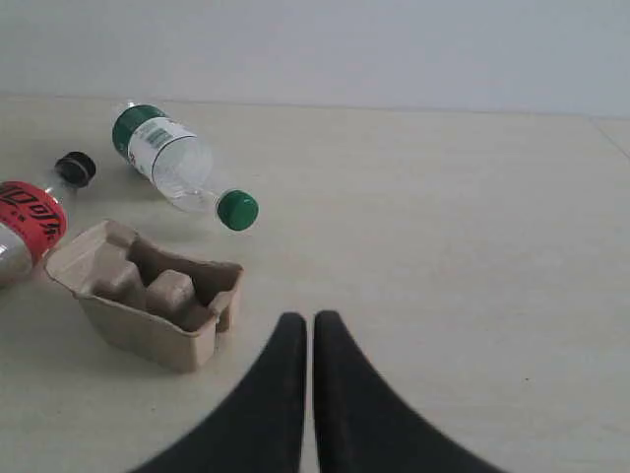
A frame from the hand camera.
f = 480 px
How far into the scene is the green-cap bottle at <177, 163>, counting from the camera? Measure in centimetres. approx. 45.2 centimetres
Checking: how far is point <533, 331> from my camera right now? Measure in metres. approx. 0.353 metres
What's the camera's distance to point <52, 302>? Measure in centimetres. approx. 35.7 centimetres
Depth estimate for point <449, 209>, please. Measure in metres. approx. 0.476 metres
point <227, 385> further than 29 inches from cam no
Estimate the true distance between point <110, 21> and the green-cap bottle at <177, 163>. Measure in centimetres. approx. 27.1 centimetres
